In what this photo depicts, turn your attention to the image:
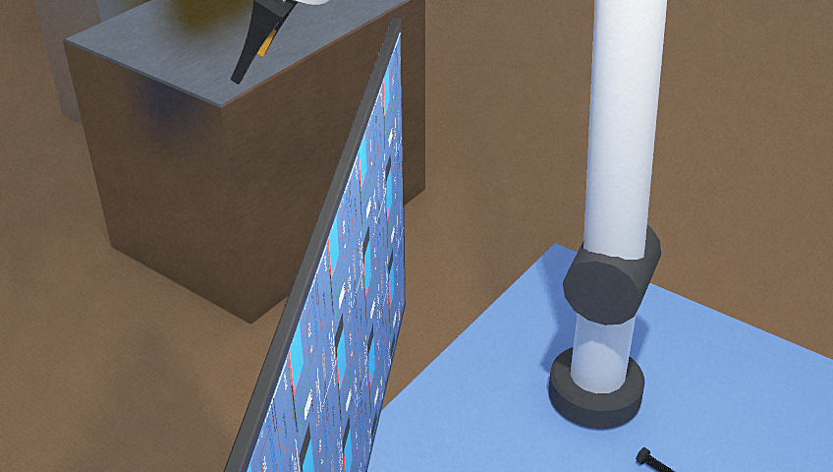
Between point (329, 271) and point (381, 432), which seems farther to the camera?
point (381, 432)

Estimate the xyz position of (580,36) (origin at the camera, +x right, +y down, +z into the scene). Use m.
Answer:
(0.521, -0.634, 3.265)

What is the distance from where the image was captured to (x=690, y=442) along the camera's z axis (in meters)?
1.074

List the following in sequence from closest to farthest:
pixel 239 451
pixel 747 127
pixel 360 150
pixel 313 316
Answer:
1. pixel 239 451
2. pixel 313 316
3. pixel 360 150
4. pixel 747 127

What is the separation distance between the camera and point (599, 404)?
1.071 meters

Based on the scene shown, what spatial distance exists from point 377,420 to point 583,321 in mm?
257

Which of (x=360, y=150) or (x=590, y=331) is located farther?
(x=590, y=331)

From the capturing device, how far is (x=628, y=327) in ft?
3.395

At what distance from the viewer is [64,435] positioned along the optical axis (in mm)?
1952

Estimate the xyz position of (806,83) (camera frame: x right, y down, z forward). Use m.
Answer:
(1.150, -0.450, 3.020)

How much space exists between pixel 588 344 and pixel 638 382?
89 millimetres

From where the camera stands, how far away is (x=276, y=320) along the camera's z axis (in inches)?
86.92

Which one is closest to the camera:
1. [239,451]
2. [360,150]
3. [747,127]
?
[239,451]

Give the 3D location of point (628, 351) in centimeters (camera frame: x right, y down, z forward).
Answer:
(22.0, 12.0, 106.5)

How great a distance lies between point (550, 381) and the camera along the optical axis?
111.0 centimetres

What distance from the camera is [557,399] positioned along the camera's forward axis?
3.600 ft

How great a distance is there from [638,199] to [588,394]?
0.248 m

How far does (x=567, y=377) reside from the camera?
1103mm

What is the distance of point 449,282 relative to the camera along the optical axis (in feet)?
7.558

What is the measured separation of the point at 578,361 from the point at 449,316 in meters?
1.145

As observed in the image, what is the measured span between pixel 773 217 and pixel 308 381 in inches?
83.17

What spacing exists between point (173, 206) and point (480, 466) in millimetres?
1270

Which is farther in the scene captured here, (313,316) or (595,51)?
(595,51)
